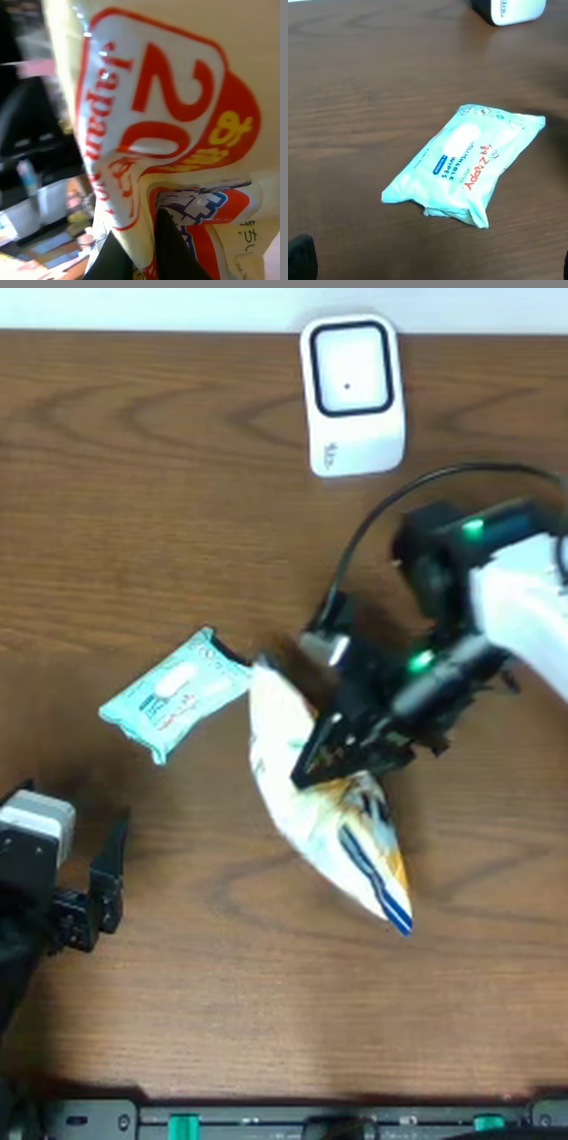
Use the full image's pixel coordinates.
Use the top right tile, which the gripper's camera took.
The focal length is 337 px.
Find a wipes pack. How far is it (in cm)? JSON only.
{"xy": [462, 164], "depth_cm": 24.9}
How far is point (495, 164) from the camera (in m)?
0.25
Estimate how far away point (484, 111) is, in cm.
28.8
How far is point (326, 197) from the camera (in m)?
0.26
